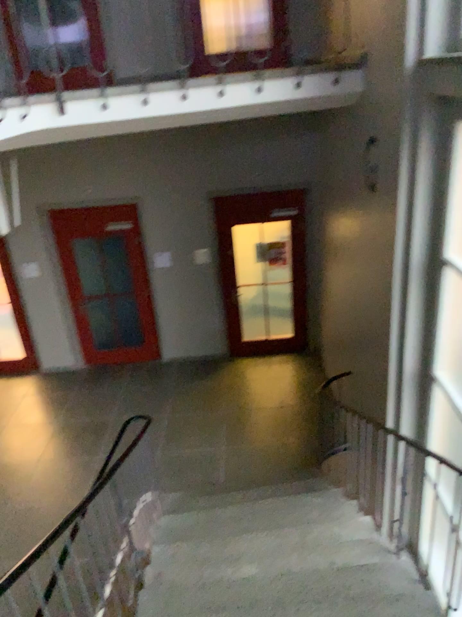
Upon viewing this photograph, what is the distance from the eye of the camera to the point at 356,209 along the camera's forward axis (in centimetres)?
450

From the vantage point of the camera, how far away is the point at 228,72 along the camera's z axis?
143 inches

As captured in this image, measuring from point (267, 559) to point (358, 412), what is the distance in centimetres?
149

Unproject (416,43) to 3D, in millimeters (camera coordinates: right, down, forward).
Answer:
(1066, -1475, 2908)

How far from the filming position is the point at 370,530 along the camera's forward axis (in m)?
3.54

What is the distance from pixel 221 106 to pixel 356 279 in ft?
6.73

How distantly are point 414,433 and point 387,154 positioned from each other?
2.01 m

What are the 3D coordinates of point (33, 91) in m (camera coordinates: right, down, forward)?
(-1.26, -1.34, 3.25)

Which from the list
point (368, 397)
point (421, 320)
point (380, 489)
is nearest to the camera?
point (421, 320)

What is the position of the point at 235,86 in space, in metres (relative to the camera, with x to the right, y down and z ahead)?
(0.04, -1.61, 3.82)

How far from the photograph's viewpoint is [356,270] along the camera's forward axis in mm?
4801

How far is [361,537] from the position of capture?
343 cm

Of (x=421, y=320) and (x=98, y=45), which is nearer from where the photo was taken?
(x=98, y=45)

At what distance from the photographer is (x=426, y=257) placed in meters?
3.37

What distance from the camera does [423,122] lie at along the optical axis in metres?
3.12

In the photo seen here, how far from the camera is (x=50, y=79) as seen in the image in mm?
3268

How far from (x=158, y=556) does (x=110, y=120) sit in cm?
304

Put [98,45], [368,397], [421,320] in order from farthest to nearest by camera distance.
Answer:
[368,397]
[421,320]
[98,45]

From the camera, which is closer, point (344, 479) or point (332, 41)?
point (332, 41)

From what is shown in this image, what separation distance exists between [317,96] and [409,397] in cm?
237

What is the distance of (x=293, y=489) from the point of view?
4625mm

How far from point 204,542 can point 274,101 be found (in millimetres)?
3315
